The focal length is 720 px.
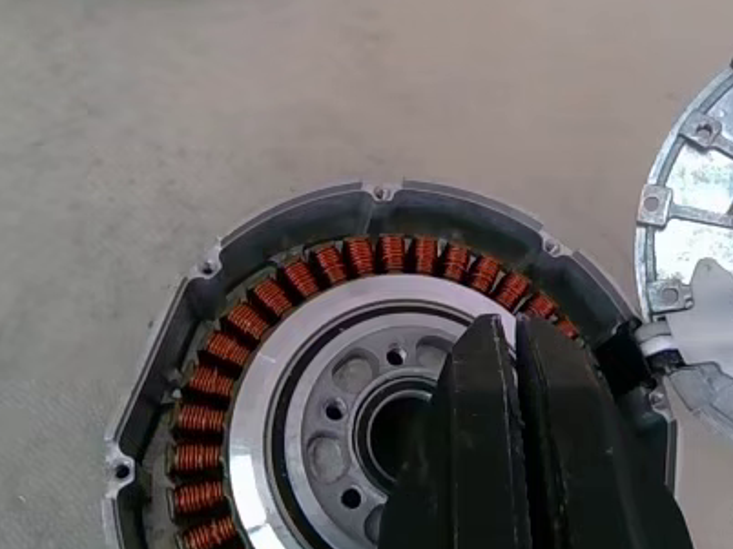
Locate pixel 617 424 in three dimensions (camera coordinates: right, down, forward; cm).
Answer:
(2.5, 1.5, 7.2)

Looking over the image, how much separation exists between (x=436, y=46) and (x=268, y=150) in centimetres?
5.5

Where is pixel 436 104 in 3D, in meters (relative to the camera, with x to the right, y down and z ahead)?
(0.017, -0.042, 0.176)

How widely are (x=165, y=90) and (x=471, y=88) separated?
0.074 m

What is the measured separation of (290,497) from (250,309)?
0.031 m

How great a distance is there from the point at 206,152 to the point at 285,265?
0.049 metres

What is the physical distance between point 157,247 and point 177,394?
1.65 inches

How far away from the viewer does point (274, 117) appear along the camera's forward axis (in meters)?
0.168

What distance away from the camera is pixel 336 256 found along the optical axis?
0.417ft

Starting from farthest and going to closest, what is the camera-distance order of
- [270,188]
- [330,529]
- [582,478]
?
1. [270,188]
2. [330,529]
3. [582,478]

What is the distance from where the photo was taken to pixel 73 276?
145mm

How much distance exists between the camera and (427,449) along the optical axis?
71 mm

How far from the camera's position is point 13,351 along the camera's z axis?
0.137 meters

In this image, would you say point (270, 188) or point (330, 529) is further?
point (270, 188)

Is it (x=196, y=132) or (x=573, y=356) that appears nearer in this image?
(x=573, y=356)

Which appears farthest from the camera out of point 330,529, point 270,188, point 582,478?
point 270,188

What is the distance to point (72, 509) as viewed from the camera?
5.02 inches

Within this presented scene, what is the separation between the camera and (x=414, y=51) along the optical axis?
182 mm

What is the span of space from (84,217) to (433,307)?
0.076m

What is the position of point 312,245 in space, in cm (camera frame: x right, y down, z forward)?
(-1.0, -0.5, 13.3)

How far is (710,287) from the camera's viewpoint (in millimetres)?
117

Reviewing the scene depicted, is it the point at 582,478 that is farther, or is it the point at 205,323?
the point at 205,323

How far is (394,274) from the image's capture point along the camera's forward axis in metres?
0.124
